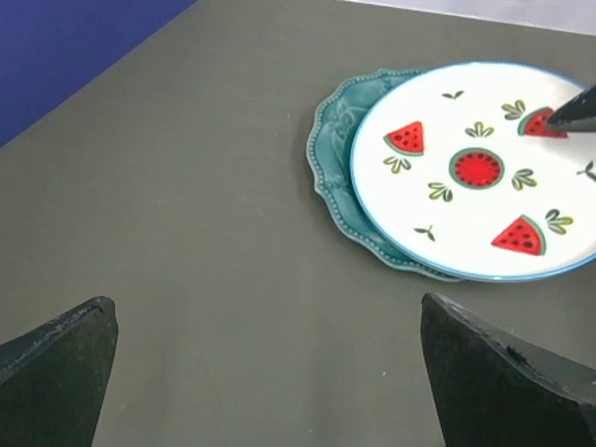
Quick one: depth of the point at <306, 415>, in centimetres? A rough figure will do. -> The camera is 33 centimetres from the point at <306, 415>.
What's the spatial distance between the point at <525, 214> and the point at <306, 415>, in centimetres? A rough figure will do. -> ~21 centimetres
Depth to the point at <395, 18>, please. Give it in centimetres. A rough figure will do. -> The camera is 55 centimetres from the point at <395, 18>.
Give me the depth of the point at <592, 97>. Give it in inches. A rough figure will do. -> The camera is 14 inches from the point at <592, 97>.
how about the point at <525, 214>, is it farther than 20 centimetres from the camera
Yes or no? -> Yes
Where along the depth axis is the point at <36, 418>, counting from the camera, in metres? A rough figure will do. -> It's roughly 0.10 metres from the lens.
